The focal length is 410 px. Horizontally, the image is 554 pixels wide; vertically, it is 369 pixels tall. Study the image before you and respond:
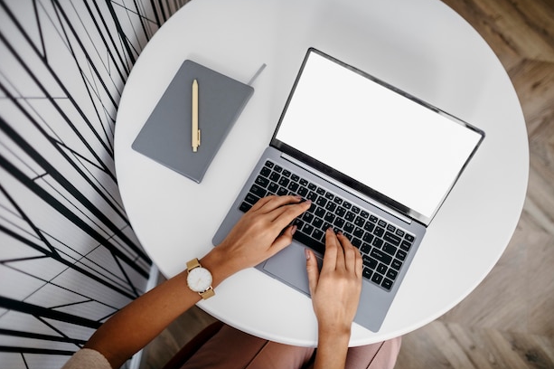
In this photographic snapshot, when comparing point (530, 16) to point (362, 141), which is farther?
point (530, 16)

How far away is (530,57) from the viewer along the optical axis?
1.68 m

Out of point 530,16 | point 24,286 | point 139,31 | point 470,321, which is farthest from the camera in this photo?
point 530,16

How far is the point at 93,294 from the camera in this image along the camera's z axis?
101cm

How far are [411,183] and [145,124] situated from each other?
566mm

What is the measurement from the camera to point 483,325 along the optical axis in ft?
4.69

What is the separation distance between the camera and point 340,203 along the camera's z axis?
2.76 feet

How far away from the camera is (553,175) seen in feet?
5.05

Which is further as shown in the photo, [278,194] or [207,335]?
[207,335]

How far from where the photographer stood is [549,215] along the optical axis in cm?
150

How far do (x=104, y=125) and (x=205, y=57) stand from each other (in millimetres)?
273

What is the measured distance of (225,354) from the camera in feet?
3.07

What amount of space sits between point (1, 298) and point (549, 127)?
5.90 ft

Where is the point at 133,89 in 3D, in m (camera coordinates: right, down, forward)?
(-0.32, -0.21, 0.92)

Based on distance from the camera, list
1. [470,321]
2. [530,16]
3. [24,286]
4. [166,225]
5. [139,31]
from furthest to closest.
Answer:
1. [530,16]
2. [470,321]
3. [139,31]
4. [166,225]
5. [24,286]

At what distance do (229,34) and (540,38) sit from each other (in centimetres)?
143

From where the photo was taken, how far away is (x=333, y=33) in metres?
0.95

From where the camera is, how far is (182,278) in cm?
80

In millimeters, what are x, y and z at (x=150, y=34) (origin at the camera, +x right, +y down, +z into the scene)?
(-335, -396, 1094)

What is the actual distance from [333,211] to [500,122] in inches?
16.2

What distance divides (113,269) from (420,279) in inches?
30.8

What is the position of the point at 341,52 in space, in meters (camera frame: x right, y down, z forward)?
(0.15, -0.30, 0.93)

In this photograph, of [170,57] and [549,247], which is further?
[549,247]
